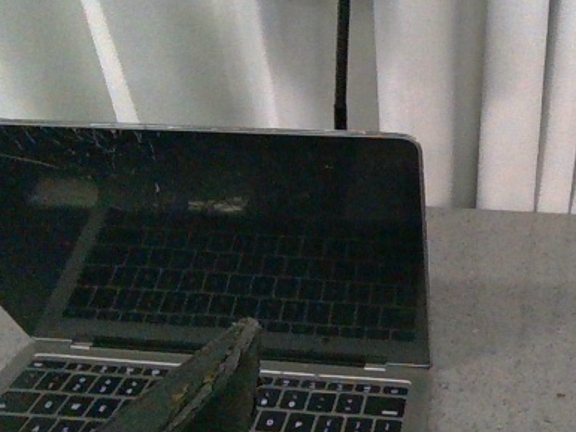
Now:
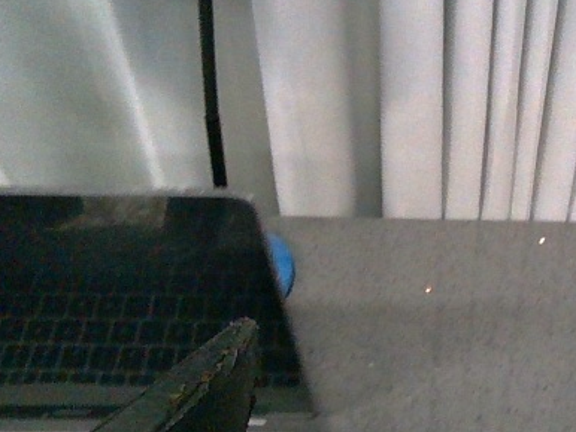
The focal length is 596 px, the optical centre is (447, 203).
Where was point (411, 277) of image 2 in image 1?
[508, 260]
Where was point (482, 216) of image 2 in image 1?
[572, 210]
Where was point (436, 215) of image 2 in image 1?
[529, 207]
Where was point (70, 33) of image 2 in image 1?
[214, 37]
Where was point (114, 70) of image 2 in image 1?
[251, 68]
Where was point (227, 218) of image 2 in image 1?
[392, 163]
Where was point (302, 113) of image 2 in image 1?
[413, 108]
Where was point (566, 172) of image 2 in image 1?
out of view
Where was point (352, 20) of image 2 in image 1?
[462, 24]
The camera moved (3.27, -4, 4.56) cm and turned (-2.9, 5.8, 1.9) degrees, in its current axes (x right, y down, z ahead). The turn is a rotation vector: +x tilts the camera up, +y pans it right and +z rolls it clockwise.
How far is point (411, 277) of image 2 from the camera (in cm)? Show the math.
In image 1: (508, 260)
Lens distortion: small
Without the rotation = (508, 260) rotated by (2.9, -5.8, -1.9) degrees = (449, 228)
Shift in y = 228 - 277 = -49 px
Pixels from centre = 228 - 203 = 25 px
Depth = (focal length * move down - pixels from centre * move ahead) / shift = (596 * (-4) - 25 * 4.56) / (-49) = (-2384 - 114) / (-49) = -2498 / (-49) = 51.0 cm
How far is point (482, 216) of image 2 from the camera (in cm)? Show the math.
In image 1: (572, 210)
Lens distortion: small
Without the rotation = (572, 210) rotated by (2.9, -5.8, -1.9) degrees = (510, 177)
Shift in y = 177 - 216 = -39 px
Pixels from centre = 177 - 203 = -26 px
Depth = (focal length * move down - pixels from centre * move ahead) / shift = (596 * (-4) - (-26) * 4.56) / (-39) = (-2384 - (-118.56)) / (-39) = -2265.44 / (-39) = 58.1 cm
